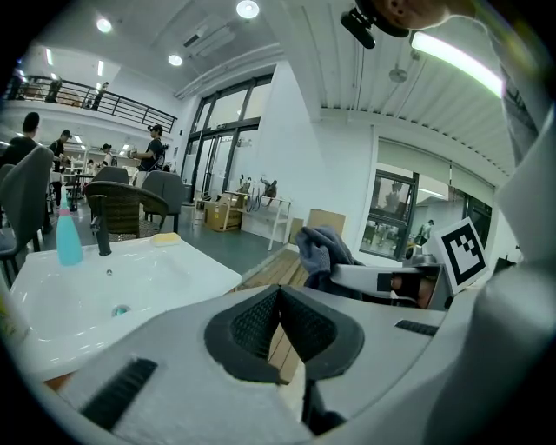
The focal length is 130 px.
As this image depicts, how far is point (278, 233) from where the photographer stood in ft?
7.50

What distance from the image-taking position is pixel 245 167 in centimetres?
304.2

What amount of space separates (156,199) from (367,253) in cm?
280.9

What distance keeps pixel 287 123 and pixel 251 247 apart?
2461mm

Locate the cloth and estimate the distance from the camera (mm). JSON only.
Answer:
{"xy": [320, 251], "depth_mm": 147}

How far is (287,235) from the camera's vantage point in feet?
7.47

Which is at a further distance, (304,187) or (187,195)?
(187,195)

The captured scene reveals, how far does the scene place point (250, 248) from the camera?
5.896 feet

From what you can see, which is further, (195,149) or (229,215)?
(195,149)

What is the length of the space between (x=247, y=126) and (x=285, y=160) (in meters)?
1.70

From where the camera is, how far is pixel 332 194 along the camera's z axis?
2100mm

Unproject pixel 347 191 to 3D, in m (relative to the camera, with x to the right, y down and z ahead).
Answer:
(1.177, -0.487, 2.000)

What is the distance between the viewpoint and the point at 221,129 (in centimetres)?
323.4

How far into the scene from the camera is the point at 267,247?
1.94 m

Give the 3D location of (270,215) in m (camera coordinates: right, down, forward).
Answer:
(-0.112, -0.083, 2.222)

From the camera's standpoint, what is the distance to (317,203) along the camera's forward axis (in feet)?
7.22

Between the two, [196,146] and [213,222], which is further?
[196,146]

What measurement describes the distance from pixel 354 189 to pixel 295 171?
1.07 metres
